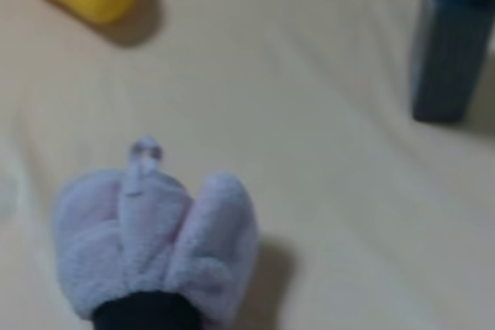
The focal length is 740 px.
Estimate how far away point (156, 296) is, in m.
0.35
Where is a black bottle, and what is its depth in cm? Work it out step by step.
Position in the image: (461, 0)
Endpoints: (420, 14), (493, 27)
Span in the image = √((493 - 420)² + (27 - 14)²) = 74 px
Real span ≈ 4.2 cm
Distance from the camera = focal length · real span / span in the image = 740 · 4.2 / 74 = 42.0 cm
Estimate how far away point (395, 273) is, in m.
0.42
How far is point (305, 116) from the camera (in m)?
0.48
